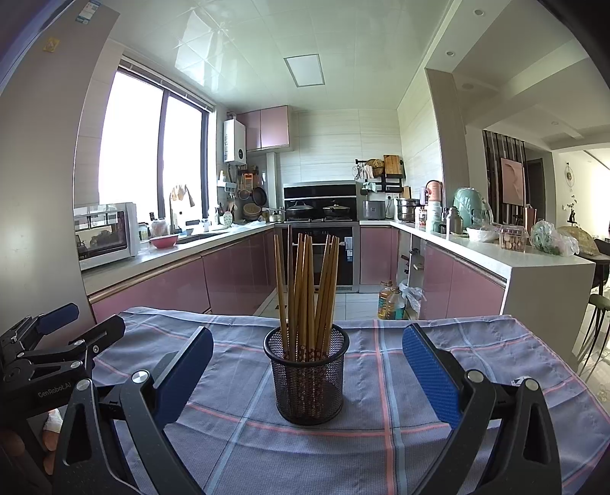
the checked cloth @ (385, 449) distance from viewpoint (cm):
16.5
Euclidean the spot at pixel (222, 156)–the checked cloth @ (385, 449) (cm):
271.0
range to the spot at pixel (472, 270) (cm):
68.1
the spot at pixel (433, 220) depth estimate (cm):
133.4
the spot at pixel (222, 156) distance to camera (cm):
227.9
